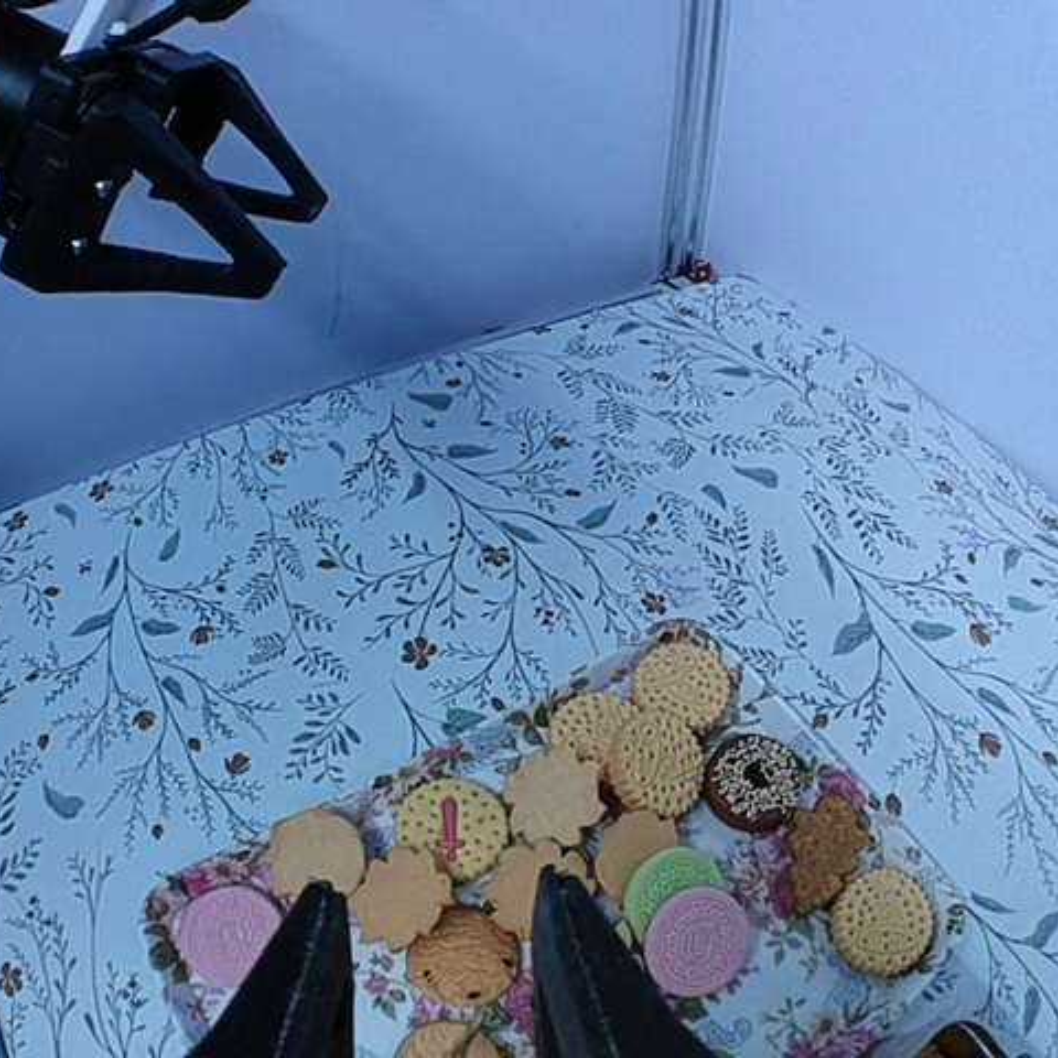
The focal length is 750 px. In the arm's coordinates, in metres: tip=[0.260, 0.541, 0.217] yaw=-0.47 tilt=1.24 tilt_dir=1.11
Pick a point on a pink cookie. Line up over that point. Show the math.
Pink cookie: pixel (695, 948)
Spot straight below the gripper: (471, 1053)
Error right in the image ≈ 0.086 m
Error up in the image ≈ 0.029 m
Image right, in the arm's axes = (cos(yaw), sin(yaw)) = (cos(-0.47), sin(-0.47)) = (0.892, -0.453)
Image up, in the arm's axes = (-sin(yaw), cos(yaw)) = (0.453, 0.892)
Move = error right * image right + error up * image up = 0.086 * (0.892, -0.453) + 0.029 * (0.453, 0.892) = (0.090, -0.013) m
Goal = tip + move = (0.260, 0.541) + (0.090, -0.013) = (0.350, 0.528) m
Distance to move = sqrt(0.090^2 + (-0.013)^2) = 0.091 m
Lined up before the move (within 0.02 m)? 0.091 >= 0.02, so no
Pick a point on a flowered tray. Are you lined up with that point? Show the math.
Flowered tray: pixel (796, 1003)
Spot straight below the gripper: (471, 1053)
Error right in the image ≈ 0.129 m
Error up in the image ≈ 0.002 m
Image right, in the arm's axes = (cos(yaw), sin(yaw)) = (cos(-0.47), sin(-0.47)) = (0.892, -0.453)
Image up, in the arm's axes = (-sin(yaw), cos(yaw)) = (0.453, 0.892)
Move = error right * image right + error up * image up = 0.129 * (0.892, -0.453) + 0.002 * (0.453, 0.892) = (0.116, -0.057) m
Goal = tip + move = (0.260, 0.541) + (0.116, -0.057) = (0.376, 0.484) m
Distance to move = sqrt(0.116^2 + (-0.057)^2) = 0.129 m
Lined up (within 0.02 m)? 0.129 >= 0.02, so no
